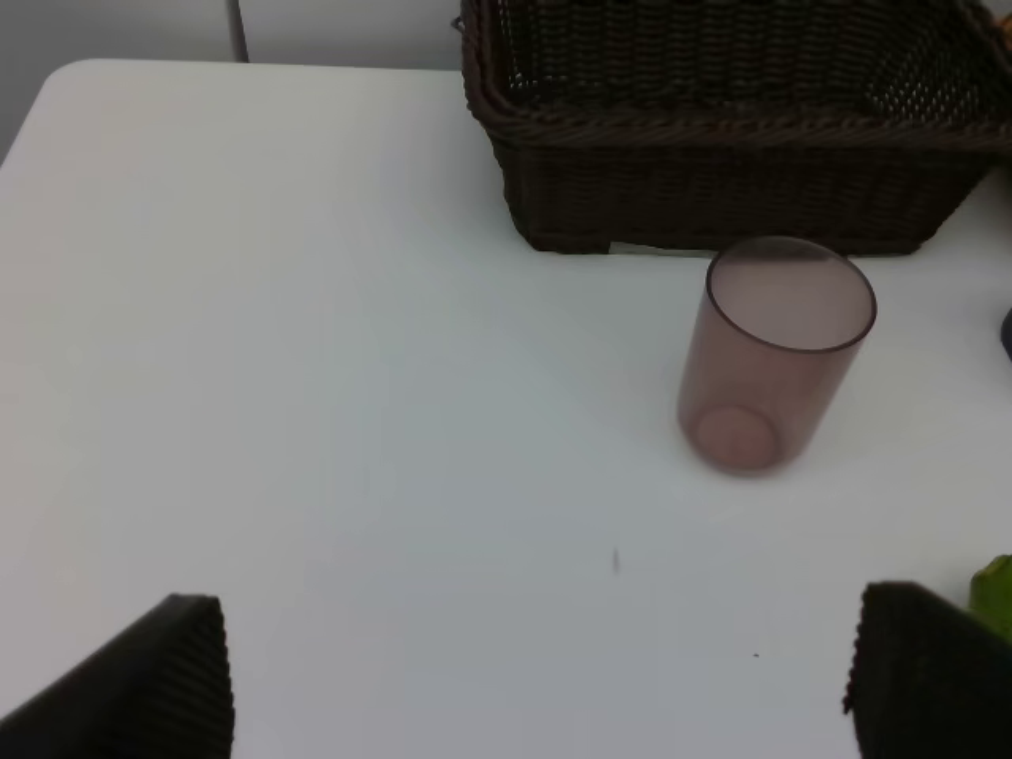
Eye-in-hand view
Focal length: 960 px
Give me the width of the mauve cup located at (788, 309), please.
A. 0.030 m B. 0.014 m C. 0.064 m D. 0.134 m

C

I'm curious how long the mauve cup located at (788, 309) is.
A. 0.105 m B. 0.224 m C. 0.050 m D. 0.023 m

A

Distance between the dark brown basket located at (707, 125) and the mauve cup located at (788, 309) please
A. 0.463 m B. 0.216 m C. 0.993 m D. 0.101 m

D

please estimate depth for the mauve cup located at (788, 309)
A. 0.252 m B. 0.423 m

B

